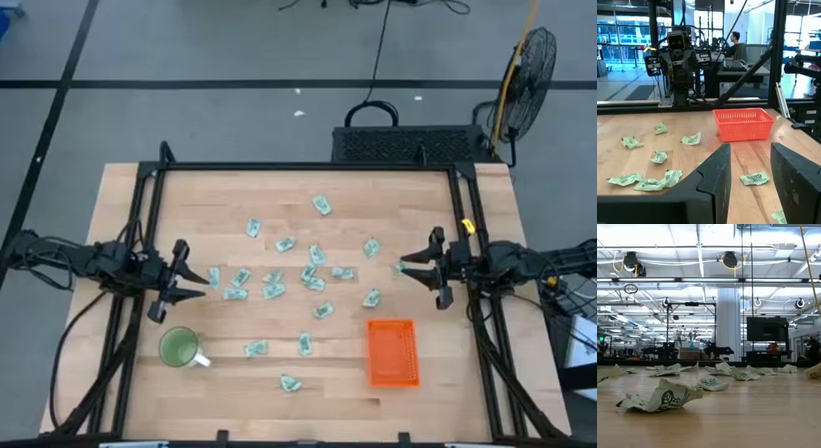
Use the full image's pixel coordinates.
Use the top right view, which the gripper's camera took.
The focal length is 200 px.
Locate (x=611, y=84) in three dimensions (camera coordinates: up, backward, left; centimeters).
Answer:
(63.6, -499.8, 227.1)

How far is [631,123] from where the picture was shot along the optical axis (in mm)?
654

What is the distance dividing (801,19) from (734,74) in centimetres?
366.5

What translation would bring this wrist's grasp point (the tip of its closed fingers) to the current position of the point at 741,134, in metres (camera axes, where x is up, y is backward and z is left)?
(-0.039, -0.413, -0.064)

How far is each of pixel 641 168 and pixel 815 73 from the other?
2.368 feet

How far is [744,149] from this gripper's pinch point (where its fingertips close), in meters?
0.388

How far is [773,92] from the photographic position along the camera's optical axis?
2.531 ft

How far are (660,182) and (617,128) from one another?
0.325m

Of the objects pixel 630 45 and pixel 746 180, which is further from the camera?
pixel 630 45

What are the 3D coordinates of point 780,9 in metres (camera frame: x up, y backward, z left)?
(0.342, -0.646, -0.237)

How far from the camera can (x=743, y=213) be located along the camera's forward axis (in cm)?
29.7

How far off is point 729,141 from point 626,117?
1.242 ft

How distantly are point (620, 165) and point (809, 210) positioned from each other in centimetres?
43.5

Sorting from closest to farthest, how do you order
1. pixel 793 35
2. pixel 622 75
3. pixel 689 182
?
pixel 689 182, pixel 793 35, pixel 622 75

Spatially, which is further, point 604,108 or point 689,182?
point 604,108

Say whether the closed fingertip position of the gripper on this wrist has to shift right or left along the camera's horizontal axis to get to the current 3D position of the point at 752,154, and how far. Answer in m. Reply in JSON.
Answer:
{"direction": "right", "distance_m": 0.081}

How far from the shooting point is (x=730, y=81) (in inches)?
51.64

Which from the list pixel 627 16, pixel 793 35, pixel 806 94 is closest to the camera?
pixel 806 94

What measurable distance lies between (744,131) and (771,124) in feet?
0.237

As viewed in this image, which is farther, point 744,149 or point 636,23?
point 636,23

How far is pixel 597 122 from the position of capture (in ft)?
2.190

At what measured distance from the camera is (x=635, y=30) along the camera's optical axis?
15.883 feet

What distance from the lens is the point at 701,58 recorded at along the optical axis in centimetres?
58.8

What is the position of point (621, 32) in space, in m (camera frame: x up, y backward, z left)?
(1.812, -4.831, 1.992)

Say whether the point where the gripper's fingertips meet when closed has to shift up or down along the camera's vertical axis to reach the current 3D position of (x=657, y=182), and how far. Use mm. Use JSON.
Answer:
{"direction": "down", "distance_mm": 104}

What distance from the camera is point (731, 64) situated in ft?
4.652

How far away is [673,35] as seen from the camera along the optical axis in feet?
1.882
